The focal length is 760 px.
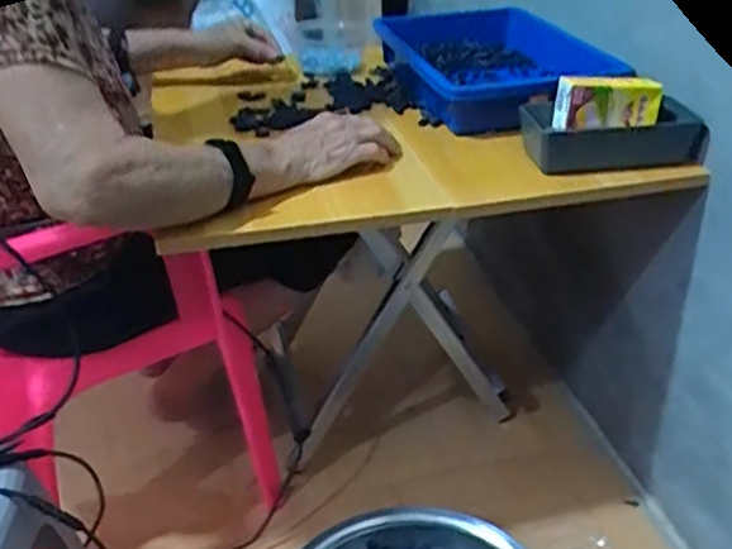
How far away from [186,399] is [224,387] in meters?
0.07

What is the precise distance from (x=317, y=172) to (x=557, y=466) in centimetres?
64.0

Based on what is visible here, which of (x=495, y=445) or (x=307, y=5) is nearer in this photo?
(x=495, y=445)

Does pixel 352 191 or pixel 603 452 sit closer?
pixel 352 191

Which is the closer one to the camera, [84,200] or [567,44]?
[84,200]

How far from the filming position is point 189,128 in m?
1.06

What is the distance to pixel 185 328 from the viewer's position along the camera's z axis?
95.2 centimetres

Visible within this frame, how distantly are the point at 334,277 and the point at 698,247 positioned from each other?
0.60 m

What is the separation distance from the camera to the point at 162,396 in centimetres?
119.0

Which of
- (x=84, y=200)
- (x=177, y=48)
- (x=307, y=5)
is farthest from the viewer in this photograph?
(x=307, y=5)

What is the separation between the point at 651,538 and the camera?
3.440ft

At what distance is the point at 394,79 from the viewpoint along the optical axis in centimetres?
109.0

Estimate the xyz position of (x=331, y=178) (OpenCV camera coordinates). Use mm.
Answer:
(-38, -105, 836)

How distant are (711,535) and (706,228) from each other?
40.4cm

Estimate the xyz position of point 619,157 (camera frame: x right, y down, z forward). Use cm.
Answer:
(28.1, -13.0, 84.3)

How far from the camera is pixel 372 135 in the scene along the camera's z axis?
0.86m

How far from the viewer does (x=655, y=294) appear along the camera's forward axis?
0.98m

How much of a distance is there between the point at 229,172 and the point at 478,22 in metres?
0.55

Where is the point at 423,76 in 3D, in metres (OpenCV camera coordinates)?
(0.076, -0.260, 1.001)

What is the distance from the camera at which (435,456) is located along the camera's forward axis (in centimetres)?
120.5

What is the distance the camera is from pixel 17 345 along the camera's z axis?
2.965 feet

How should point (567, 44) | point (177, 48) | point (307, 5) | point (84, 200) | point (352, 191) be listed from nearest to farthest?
1. point (84, 200)
2. point (352, 191)
3. point (567, 44)
4. point (177, 48)
5. point (307, 5)

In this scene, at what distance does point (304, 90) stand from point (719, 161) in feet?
1.82
